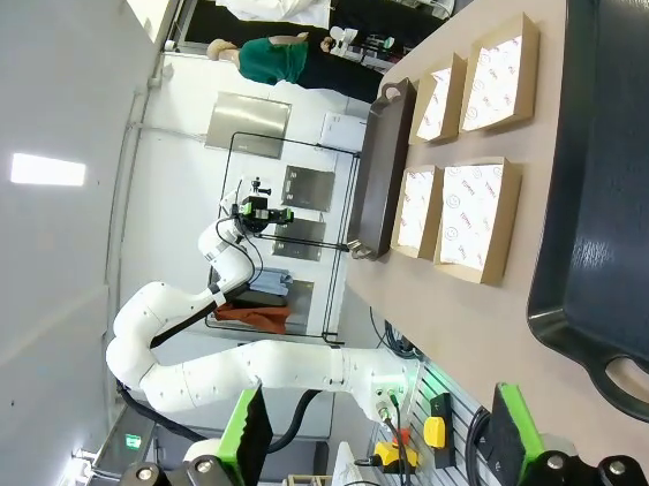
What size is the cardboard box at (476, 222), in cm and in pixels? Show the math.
Real size ≈ 14.9 cm
Edge pixels: (470, 280), (484, 159)
Apparent size = √((484 − 470)² + (280 − 159)²) = 122 px
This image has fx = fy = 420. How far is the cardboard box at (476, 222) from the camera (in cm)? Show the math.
Distance = focal length × real size / apparent size = 420 × 14.9 / 122 = 51.3 cm
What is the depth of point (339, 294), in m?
4.487
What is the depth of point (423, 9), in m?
2.436
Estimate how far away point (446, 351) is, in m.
0.563
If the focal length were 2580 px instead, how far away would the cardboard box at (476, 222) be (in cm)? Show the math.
Distance = focal length × real size / apparent size = 2580 × 14.9 / 122 = 315.1 cm
